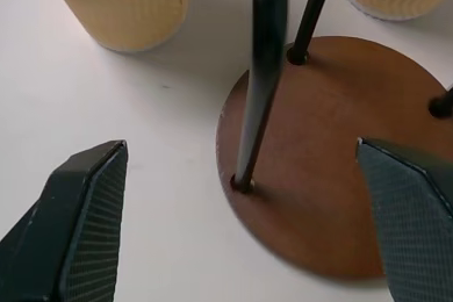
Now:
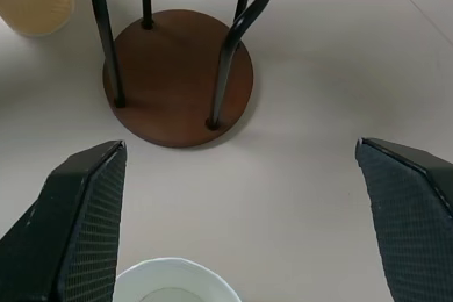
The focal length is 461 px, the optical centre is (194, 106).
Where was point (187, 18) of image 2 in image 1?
[365, 53]
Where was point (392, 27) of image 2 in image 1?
out of view
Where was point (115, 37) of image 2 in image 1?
[244, 69]
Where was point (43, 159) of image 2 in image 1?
hidden
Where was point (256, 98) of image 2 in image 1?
out of view
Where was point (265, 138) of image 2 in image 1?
out of view
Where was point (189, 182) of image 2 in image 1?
out of view
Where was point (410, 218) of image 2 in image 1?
on the gripper
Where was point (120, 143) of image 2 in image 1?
on the gripper
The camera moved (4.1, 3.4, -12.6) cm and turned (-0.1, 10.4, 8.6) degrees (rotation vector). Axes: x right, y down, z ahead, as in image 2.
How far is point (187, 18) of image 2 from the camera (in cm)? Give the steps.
In image 1: (365, 53)
Lens distortion: small
Without the rotation = (365, 53) rotated by (0.1, -10.4, -8.6) degrees = (266, 37)
Disparity in x = 266 - 187 = 79 px
Pixels from centre = 266 - 194 = 72 px
Depth = (focal length * move right - pixels from centre * move ahead) / disparity = (461 * 4.1 - 72 * (-12.6)) / 79 = (1890.1 - (-907.2)) / 79 = 2797.3 / 79 = 35.4 cm
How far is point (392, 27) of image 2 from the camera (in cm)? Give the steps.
In image 1: out of view, so can't triangulate
Estimated depth ≈ 36.8 cm
